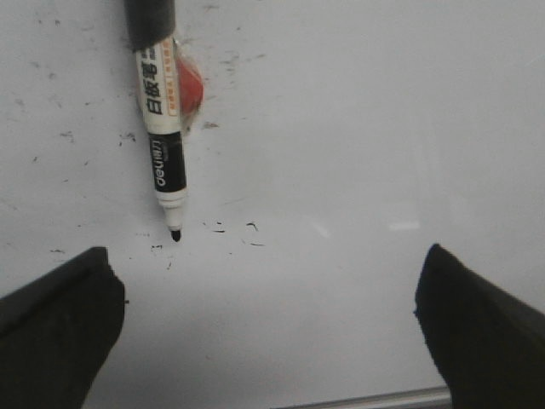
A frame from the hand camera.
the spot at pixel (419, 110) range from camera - 21.3 cm
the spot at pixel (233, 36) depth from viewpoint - 18.8 cm
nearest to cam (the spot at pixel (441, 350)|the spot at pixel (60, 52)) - the spot at pixel (441, 350)
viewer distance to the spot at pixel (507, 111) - 21.7 cm
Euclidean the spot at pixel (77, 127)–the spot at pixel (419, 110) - 16.8 cm
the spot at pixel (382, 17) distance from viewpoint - 19.2 cm
